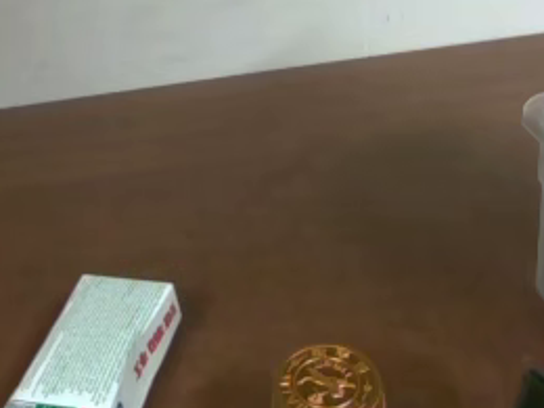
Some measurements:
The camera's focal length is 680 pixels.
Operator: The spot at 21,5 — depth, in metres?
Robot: 0.566 m
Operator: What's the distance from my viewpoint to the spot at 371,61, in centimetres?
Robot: 61.1 cm
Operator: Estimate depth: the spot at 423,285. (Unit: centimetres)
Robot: 36.3 cm
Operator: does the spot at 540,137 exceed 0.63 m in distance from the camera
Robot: no
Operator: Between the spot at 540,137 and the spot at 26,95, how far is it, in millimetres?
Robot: 468 mm
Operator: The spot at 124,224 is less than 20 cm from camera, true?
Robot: no
